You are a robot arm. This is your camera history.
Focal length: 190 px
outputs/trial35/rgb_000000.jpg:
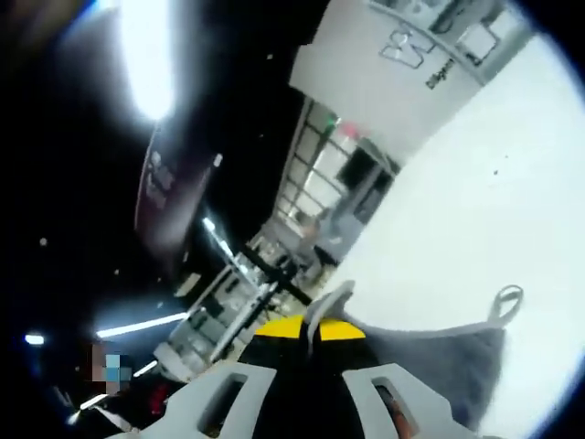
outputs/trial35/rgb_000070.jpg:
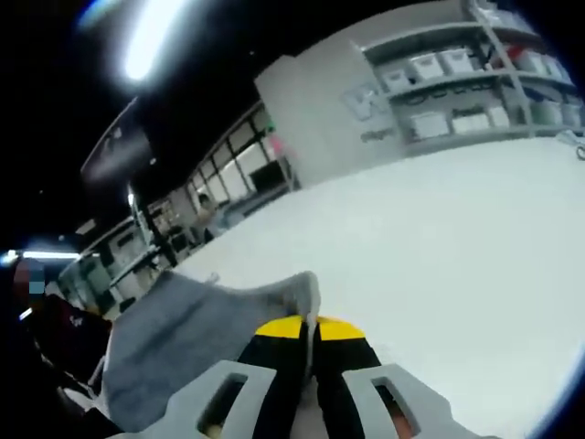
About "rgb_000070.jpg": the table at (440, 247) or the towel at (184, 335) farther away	towel
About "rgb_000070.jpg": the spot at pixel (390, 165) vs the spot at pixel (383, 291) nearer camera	spot at pixel (383, 291)
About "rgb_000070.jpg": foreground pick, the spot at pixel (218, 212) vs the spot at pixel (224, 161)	spot at pixel (218, 212)
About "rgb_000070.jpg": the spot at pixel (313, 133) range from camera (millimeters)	2608
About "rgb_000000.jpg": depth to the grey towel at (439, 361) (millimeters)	92
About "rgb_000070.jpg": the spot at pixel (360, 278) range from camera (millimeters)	199
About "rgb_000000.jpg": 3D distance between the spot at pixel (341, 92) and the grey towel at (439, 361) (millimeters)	2874
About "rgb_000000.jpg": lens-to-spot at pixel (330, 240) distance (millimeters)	2506
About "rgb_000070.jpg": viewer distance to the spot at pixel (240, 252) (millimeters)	472
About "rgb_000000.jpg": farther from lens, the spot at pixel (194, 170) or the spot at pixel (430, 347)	spot at pixel (194, 170)
